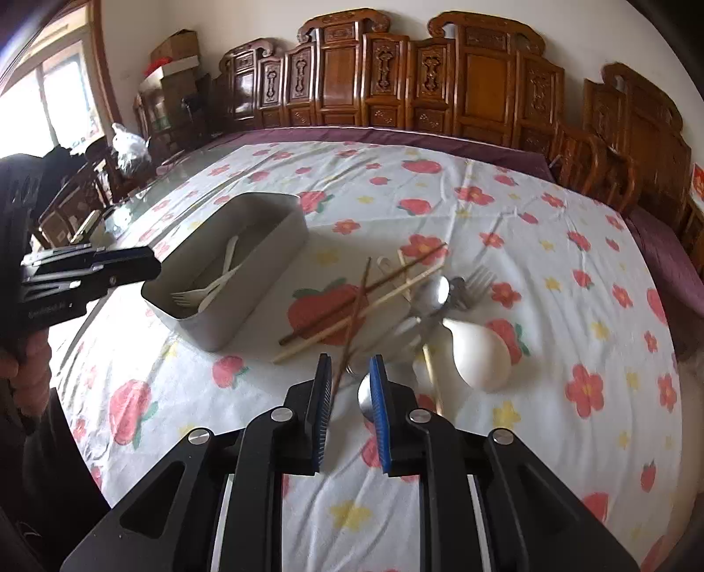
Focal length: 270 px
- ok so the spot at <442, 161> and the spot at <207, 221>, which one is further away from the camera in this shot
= spot at <442, 161>
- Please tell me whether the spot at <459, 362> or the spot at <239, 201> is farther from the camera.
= spot at <239, 201>
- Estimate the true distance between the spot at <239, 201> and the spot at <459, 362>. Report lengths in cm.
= 34.2
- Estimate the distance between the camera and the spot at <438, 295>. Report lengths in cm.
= 23.5
